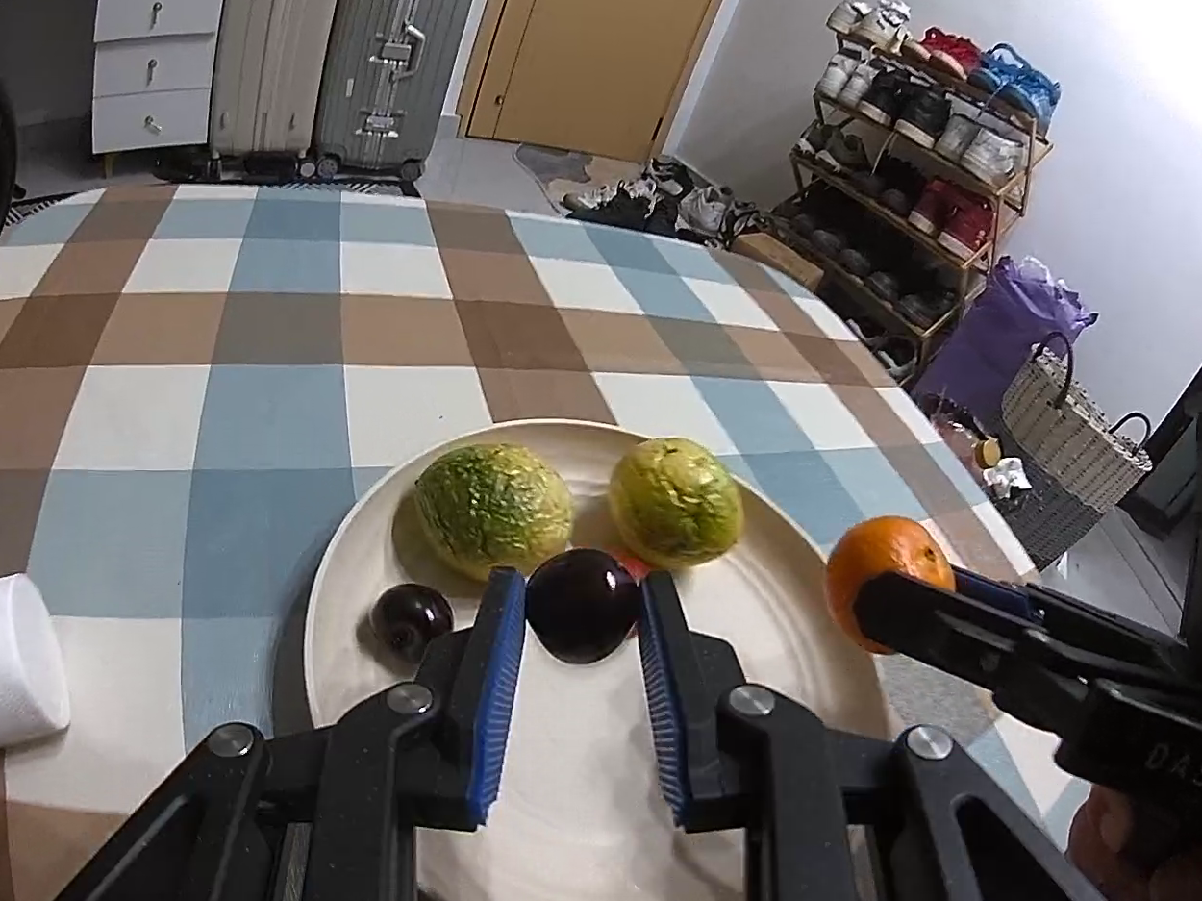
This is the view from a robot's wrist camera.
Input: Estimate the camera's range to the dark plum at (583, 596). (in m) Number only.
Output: 0.121
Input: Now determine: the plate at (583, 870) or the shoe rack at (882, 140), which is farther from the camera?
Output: shoe rack
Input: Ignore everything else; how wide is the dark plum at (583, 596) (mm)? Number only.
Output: 24
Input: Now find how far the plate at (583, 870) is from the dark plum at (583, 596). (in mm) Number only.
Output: 108
